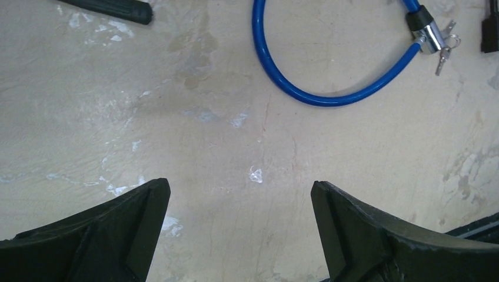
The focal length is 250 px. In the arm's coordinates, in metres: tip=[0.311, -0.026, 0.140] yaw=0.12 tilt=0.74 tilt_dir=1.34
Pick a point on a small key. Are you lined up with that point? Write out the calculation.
Small key: at (446, 51)
Where the gripper would land if lowered straight down: (208, 146)
Offset right in the picture ≈ 0.337 m
Offset up in the picture ≈ 0.123 m
Picture right, in the arm's axes = (cos(yaw), sin(yaw)) = (cos(0.12), sin(0.12)) = (0.993, 0.120)
Picture up, in the arm's axes = (-sin(yaw), cos(yaw)) = (-0.120, 0.993)
Move = offset right × picture right + offset up × picture up = 0.337 × (0.993, 0.120) + 0.123 × (-0.120, 0.993) = (0.320, 0.163) m
New position = tip + move = (0.311, -0.026) + (0.320, 0.163) = (0.631, 0.137) m
Length of the move = √(0.320² + 0.163²) = 0.359 m
Lined up (within 0.02 m)? 0.359 ≥ 0.02, so no
